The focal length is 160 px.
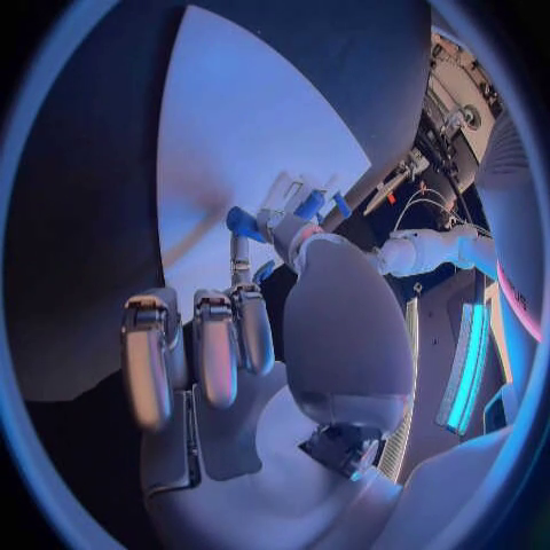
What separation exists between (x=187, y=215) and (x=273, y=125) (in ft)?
0.275

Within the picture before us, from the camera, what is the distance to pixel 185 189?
0.286ft

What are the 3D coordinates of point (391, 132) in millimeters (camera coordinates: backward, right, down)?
(-196, 232, -220)

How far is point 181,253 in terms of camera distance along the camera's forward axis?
13.4cm

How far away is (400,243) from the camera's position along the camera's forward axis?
1.134 ft

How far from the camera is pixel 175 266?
0.142 metres

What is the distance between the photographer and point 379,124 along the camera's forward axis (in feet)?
0.512

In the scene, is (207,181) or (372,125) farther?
(372,125)

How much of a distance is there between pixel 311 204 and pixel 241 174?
94 millimetres

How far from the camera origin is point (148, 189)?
70mm

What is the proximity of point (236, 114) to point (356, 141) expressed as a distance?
18.6 cm

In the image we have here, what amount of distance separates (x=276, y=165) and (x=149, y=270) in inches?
5.66

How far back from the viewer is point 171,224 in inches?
3.92

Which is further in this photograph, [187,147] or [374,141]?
[374,141]

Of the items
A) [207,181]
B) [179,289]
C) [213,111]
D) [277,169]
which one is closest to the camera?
[213,111]

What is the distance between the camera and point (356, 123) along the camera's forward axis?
0.134 m

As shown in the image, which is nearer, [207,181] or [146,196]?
[146,196]

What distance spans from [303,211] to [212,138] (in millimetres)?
130

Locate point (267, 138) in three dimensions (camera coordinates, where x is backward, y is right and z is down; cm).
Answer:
(-9.6, -0.3, -7.9)

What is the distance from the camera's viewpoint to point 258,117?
78 mm

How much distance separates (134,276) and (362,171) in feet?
1.343

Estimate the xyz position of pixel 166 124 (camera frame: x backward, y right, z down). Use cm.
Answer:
(-5.0, -5.1, -5.8)

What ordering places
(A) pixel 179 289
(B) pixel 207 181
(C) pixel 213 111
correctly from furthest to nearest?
1. (A) pixel 179 289
2. (B) pixel 207 181
3. (C) pixel 213 111
